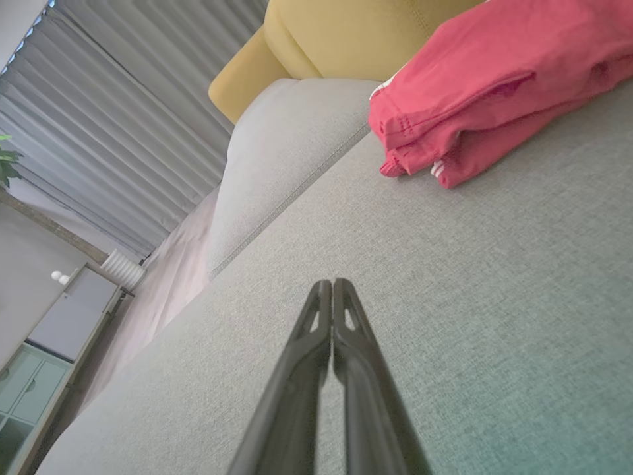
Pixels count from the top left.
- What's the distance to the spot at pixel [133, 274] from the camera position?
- ~3.23 m
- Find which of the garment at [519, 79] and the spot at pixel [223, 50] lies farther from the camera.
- the spot at pixel [223, 50]
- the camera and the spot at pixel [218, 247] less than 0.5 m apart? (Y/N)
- N
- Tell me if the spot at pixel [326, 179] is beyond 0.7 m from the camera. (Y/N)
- N
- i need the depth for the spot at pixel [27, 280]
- ~2.66 m
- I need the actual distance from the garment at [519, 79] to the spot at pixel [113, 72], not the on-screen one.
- ~3.90 m
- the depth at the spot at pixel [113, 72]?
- ~3.18 m
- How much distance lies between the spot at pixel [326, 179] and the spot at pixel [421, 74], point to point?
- ~0.18 m
